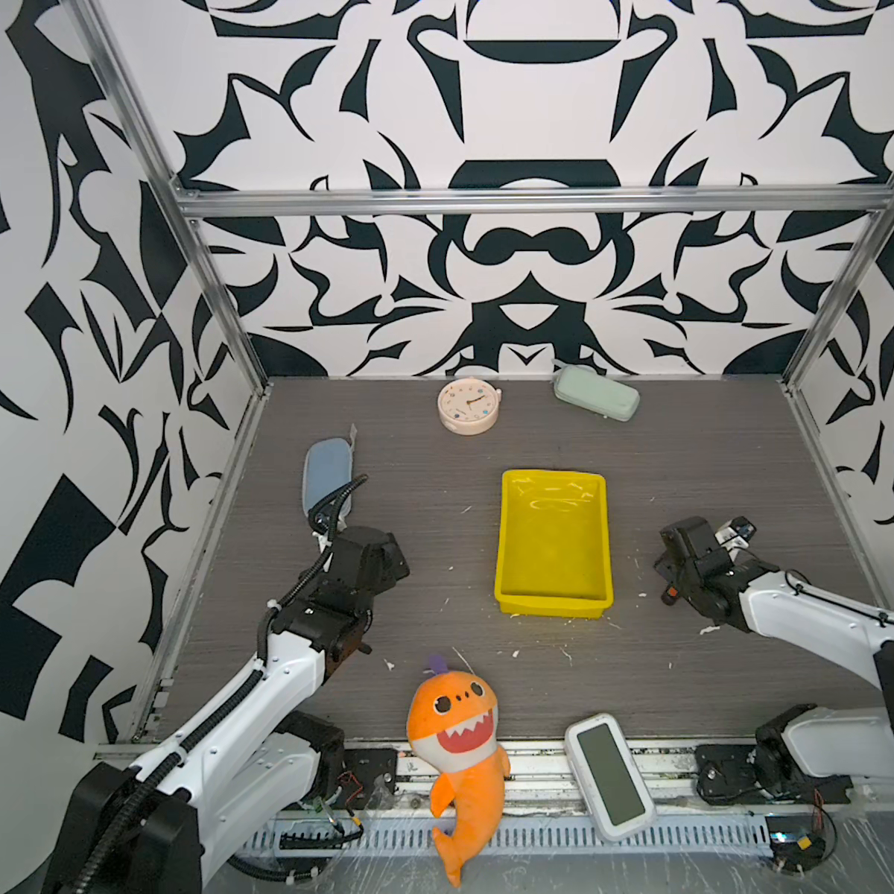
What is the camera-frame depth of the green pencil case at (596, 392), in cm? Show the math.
Opposite edges: (553, 374), (639, 409)
True size: about 19.8 cm
Apparent size = sqrt((639 - 553)^2 + (409 - 374)^2) = 93 px
Focal length: about 560 px
Distance from the camera = focal length * true size / apparent size = 560 * 19.8 / 93 = 119.2 cm
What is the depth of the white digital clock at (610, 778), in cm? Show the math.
Opposite edges: (581, 788), (638, 767)
True size: about 7.8 cm
Apparent size = sqrt((638 - 581)^2 + (788 - 767)^2) = 61 px
Distance from the camera = focal length * true size / apparent size = 560 * 7.8 / 61 = 71.6 cm
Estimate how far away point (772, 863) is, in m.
0.694
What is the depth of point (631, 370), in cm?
127.8
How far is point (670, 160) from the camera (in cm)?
92.4
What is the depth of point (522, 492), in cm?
103.0
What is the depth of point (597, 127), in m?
0.881
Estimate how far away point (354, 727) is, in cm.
81.1
